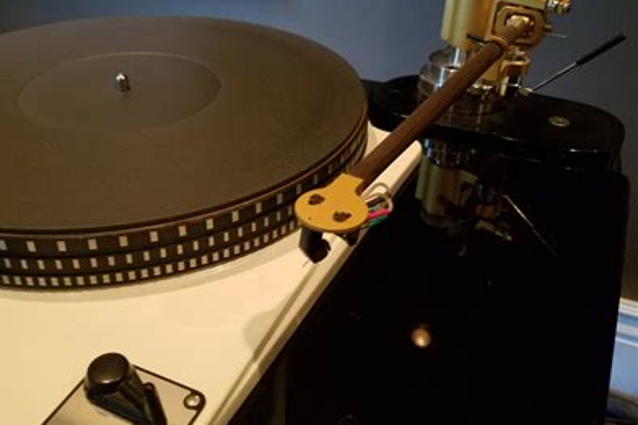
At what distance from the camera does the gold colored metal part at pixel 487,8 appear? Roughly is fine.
66cm
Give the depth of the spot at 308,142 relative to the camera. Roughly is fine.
56cm
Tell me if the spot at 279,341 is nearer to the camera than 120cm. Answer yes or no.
yes
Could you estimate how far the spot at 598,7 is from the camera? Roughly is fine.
79cm
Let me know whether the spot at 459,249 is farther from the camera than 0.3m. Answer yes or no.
yes
